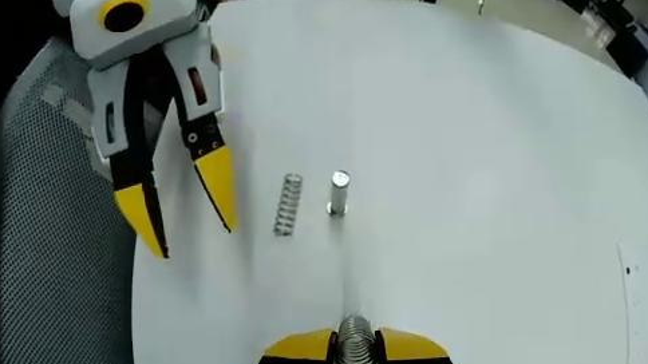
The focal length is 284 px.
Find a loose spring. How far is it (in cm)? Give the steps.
Position in the image: (288, 205)
Opposite edges: (282, 236), (294, 174)
Apparent size = √((294 − 282)² + (236 − 174)²) = 63 px
Physical size ≈ 5.4 cm
Depth = focal length × physical size / apparent size = 284 × 5.4 / 63 = 24.3 cm
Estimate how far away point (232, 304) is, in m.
0.202
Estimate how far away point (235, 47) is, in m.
0.311
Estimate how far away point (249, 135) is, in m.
0.260
